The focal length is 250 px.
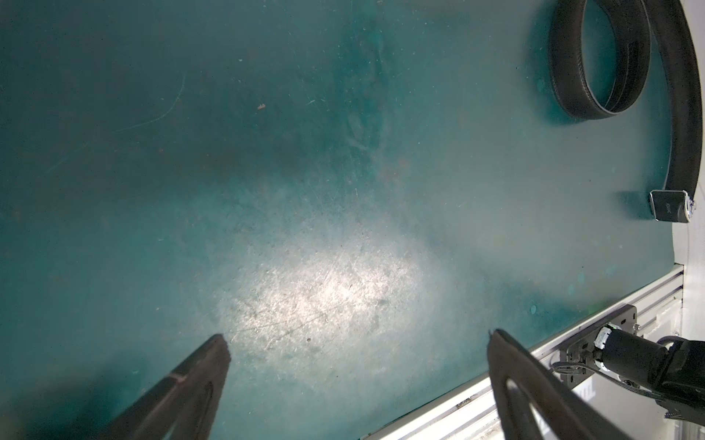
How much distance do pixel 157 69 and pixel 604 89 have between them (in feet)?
1.822

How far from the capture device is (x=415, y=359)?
27.4 cm

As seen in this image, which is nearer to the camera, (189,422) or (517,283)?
(189,422)

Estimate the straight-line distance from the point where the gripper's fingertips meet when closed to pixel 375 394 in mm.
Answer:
208

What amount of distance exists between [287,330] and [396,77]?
0.803 ft

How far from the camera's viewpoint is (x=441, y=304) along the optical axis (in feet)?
0.925

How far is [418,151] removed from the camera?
255mm

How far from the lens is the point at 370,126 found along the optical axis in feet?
0.766

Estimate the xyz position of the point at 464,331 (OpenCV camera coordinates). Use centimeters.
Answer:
(13.9, 13.2, 29.9)

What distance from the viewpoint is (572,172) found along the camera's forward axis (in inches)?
13.93

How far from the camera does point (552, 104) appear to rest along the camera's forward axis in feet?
1.072

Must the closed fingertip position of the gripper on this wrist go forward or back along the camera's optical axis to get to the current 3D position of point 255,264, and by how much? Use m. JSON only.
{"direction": "forward", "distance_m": 0.109}

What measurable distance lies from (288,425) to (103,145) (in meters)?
0.257

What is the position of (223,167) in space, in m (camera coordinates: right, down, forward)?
(-0.098, -0.034, 0.191)

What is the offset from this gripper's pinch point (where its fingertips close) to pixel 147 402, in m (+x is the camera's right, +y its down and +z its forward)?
(-0.052, -0.006, -0.032)

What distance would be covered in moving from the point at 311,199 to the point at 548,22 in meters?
0.370

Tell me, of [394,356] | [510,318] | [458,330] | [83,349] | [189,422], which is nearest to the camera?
[189,422]

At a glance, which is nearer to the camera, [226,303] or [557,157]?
[226,303]

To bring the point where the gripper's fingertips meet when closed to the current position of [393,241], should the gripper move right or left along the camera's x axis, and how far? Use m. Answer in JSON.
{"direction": "right", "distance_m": 0.044}

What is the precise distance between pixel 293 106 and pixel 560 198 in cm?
37.9

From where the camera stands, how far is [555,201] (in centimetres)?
34.5

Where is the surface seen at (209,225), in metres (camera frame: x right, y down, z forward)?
(-0.108, 0.008, 0.190)

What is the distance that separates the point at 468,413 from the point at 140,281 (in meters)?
0.378

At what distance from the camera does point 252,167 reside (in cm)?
19.8

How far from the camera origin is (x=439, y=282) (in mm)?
278

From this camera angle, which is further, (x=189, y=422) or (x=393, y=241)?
(x=393, y=241)

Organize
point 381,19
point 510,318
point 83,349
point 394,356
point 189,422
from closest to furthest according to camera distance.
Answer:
point 189,422 < point 83,349 < point 381,19 < point 394,356 < point 510,318
